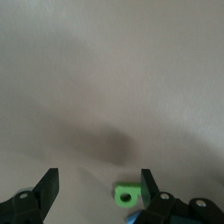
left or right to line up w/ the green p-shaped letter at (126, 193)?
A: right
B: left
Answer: A: right
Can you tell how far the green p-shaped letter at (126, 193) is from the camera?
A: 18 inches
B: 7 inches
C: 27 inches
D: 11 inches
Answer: B: 7 inches
